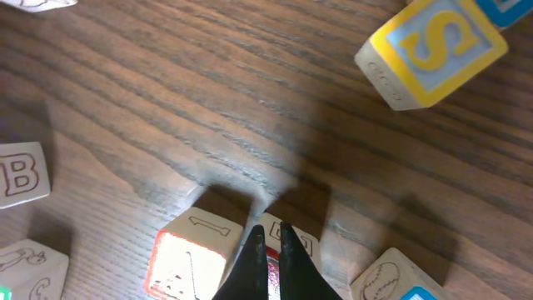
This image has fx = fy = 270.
Q: The cube at pixel (34,266): how far above or below the gripper axis, as the wrist camera sees it?
A: Down 0.039 meters
Q: Compute the distance along the gripper's forward axis from the finger tips to the block at pixel (25,183).
A: 0.042 meters
Q: Based on this wrist cam shot, is the cube at pixel (34,266) left of where the TCP is now? (Y/N)
A: Y
Q: From the jaws, how far left or right is the block at pixel (25,183)?
A: Left 0.120 meters
